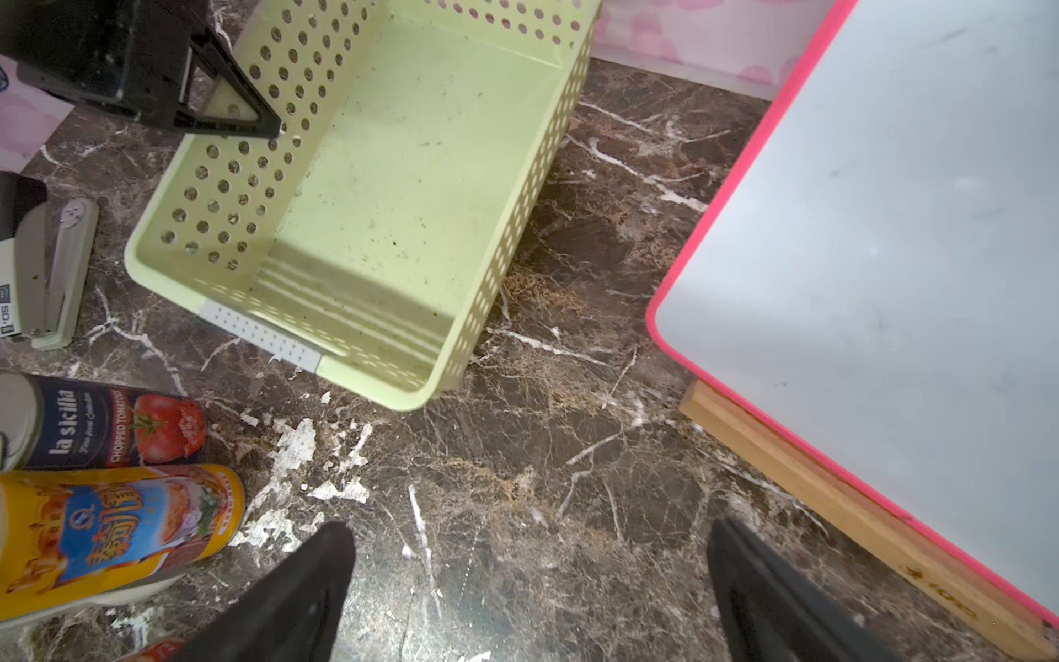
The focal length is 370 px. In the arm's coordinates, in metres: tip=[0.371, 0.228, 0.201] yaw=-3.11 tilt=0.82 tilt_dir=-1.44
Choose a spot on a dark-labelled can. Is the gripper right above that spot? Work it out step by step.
Dark-labelled can: pixel (127, 421)
Going straight down, the gripper lands at: (553, 500)
Offset right in the image ~ -0.295 m
Offset up in the image ~ 0.047 m
Image right, in the arm's axes = (cos(yaw), sin(yaw)) = (cos(-3.11), sin(-3.11)) = (-1.000, -0.032)
Image up, in the arm's axes = (-sin(yaw), cos(yaw)) = (0.032, -1.000)
Move = offset right * image right + offset up * image up = -0.295 * (-1.000, -0.032) + 0.047 * (0.032, -1.000) = (0.297, -0.038) m
New position = tip + move = (0.371, 0.228) + (0.297, -0.038) = (0.668, 0.190) m
Length of the move = sqrt(0.297**2 + (-0.038)**2) = 0.299 m
Lined up (within 0.02 m)? 0.299 >= 0.02, so no
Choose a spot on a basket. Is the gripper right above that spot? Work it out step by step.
Basket: pixel (336, 238)
Going straight down, the gripper lands at: (553, 500)
Offset right in the image ~ -0.184 m
Offset up in the image ~ 0.197 m
Image right, in the arm's axes = (cos(yaw), sin(yaw)) = (cos(-3.11), sin(-3.11)) = (-1.000, -0.032)
Image up, in the arm's axes = (-sin(yaw), cos(yaw)) = (0.032, -1.000)
Move = offset right * image right + offset up * image up = -0.184 * (-1.000, -0.032) + 0.197 * (0.032, -1.000) = (0.190, -0.191) m
New position = tip + move = (0.371, 0.228) + (0.190, -0.191) = (0.561, 0.037) m
Length of the move = sqrt(0.190**2 + (-0.191)**2) = 0.269 m
Lined up (within 0.02 m)? 0.269 >= 0.02, so no
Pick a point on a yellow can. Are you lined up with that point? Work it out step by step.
Yellow can: pixel (97, 527)
Going straight down, the gripper lands at: (553, 500)
Offset right in the image ~ -0.244 m
Offset up in the image ~ -0.010 m
Image right, in the arm's axes = (cos(yaw), sin(yaw)) = (cos(-3.11), sin(-3.11)) = (-1.000, -0.032)
Image up, in the arm's axes = (-sin(yaw), cos(yaw)) = (0.032, -1.000)
Move = offset right * image right + offset up * image up = -0.244 * (-1.000, -0.032) + (-0.010) * (0.032, -1.000) = (0.244, 0.018) m
New position = tip + move = (0.371, 0.228) + (0.244, 0.018) = (0.615, 0.246) m
Length of the move = sqrt(0.244**2 + 0.018**2) = 0.245 m
Lined up (within 0.02 m)? 0.245 >= 0.02, so no
